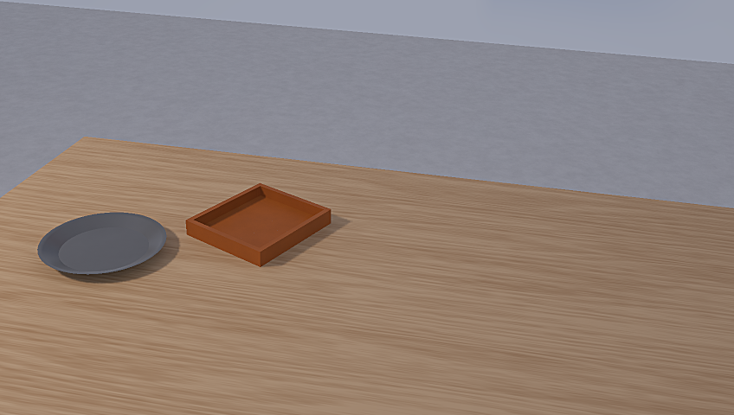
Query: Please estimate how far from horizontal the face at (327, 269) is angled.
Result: about 0°
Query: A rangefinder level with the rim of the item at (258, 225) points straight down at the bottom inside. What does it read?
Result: about 0.014 m
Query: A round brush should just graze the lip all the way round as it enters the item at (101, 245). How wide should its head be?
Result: about 0.132 m
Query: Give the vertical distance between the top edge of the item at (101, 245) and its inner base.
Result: about 0.010 m
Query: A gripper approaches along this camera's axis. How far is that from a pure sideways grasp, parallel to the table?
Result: about 28°
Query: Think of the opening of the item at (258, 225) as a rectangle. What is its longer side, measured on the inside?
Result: about 0.117 m
